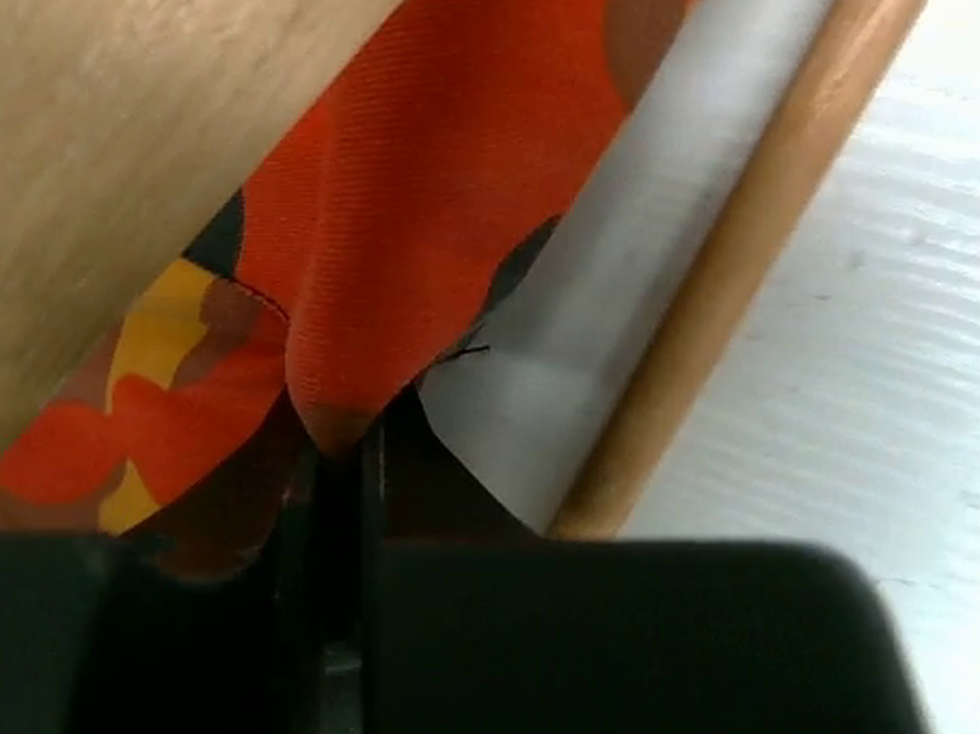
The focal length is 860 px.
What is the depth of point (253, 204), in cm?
12.9
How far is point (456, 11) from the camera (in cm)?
10.3
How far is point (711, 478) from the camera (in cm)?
13.1
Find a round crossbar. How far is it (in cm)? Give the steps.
Position in the image: (817, 132)
Edges: (771, 116), (838, 154)
Apparent size = sqrt((838 - 771)^2 + (154 - 116)^2) = 77 px
Actual size ≈ 1.0 cm
Distance from the camera = focal length * actual size / apparent size = 860 * 1.0 / 77 = 11.2 cm
